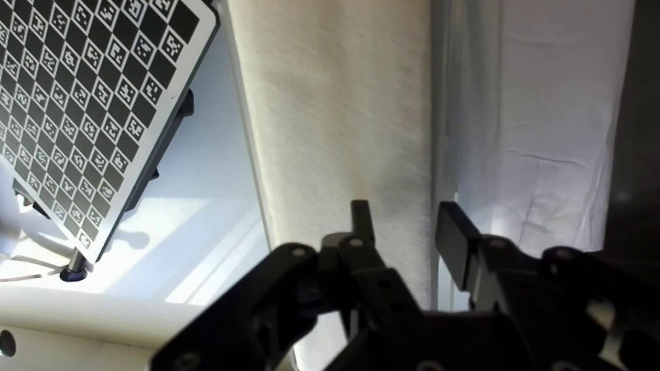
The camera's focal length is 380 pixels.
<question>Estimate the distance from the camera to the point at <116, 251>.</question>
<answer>approx. 20.8 inches</answer>
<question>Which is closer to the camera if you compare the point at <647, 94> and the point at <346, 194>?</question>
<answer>the point at <346, 194></answer>
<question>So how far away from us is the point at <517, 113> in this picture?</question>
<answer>approx. 11.9 inches</answer>
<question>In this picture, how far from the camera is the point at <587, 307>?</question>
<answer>approx. 4.5 inches</answer>
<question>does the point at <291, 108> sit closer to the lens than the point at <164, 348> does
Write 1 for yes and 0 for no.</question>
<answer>0</answer>
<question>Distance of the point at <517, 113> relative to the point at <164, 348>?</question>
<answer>approx. 11.8 inches</answer>
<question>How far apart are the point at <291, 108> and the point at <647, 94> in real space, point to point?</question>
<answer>approx. 13.4 inches</answer>
